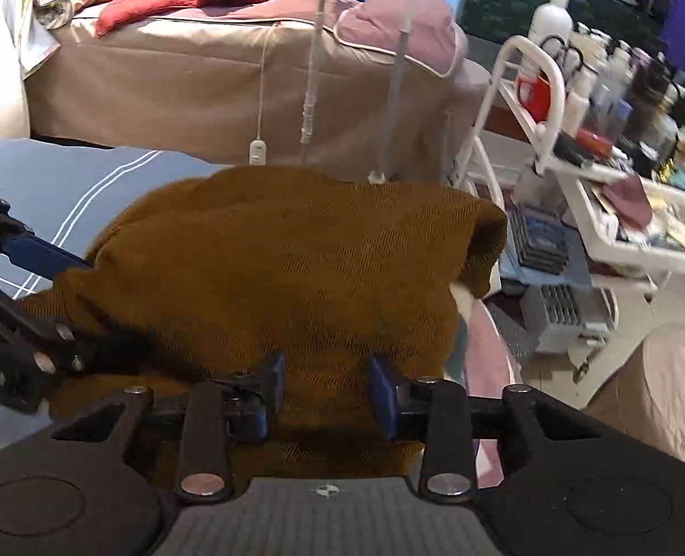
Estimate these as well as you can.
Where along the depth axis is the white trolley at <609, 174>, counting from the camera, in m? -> 0.592 metres
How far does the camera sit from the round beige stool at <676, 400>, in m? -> 0.504 metres
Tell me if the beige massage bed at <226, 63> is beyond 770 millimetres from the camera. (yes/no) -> yes
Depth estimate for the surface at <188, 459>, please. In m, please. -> 0.062 metres
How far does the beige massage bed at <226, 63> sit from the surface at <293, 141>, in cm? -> 29.7 centimetres
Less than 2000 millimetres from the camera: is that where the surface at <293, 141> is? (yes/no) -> yes
